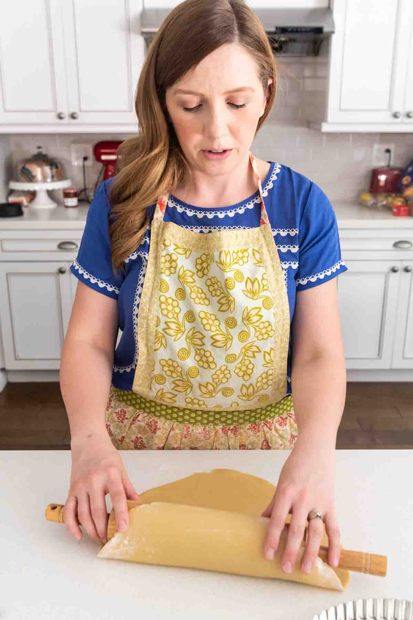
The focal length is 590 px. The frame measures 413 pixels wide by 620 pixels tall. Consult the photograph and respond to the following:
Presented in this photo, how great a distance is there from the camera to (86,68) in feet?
9.07

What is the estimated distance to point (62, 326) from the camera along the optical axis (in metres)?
3.01

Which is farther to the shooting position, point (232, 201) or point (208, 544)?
point (232, 201)

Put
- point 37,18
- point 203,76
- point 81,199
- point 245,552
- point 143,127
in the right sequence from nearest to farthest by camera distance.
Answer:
1. point 245,552
2. point 203,76
3. point 143,127
4. point 37,18
5. point 81,199

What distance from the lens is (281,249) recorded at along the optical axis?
1.08 metres

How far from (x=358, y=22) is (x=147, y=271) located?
2.18 metres

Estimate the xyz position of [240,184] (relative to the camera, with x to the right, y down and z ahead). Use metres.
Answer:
(0.06, -0.24, 1.12)

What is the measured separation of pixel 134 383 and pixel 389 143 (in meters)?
2.61

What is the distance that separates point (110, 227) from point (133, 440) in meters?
0.42

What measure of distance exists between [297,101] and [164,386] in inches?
96.4

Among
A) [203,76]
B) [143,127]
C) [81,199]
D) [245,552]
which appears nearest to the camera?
[245,552]

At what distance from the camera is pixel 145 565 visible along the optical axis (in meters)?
0.76

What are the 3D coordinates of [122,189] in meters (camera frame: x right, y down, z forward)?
(-0.15, -0.22, 1.09)

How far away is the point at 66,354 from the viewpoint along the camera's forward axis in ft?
3.33

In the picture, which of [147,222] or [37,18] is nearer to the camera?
[147,222]

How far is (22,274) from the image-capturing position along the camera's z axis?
2918 millimetres

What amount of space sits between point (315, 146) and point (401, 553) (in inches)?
108

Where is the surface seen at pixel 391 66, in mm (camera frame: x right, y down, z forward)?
(863, -1139, 2764)

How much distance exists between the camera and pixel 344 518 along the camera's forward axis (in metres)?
0.83

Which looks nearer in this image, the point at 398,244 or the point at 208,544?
the point at 208,544

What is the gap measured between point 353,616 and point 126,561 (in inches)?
11.2

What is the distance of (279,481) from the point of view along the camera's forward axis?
2.60 feet

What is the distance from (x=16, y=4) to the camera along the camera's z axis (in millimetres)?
2680
